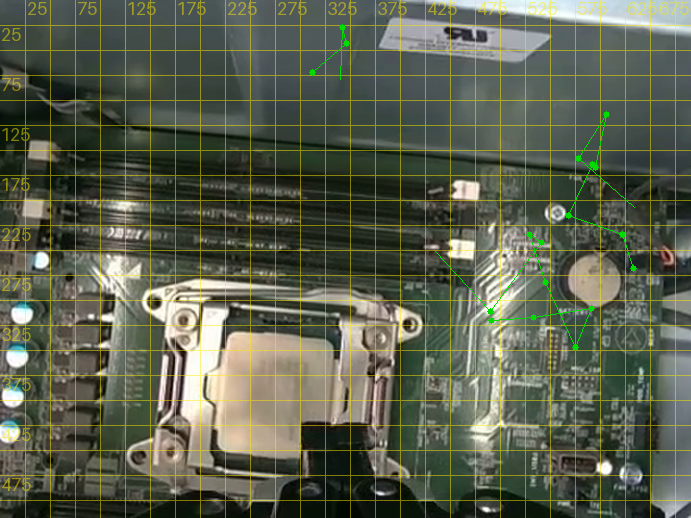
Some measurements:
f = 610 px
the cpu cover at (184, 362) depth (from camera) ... 0.21 m
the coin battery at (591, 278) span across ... 0.02 m
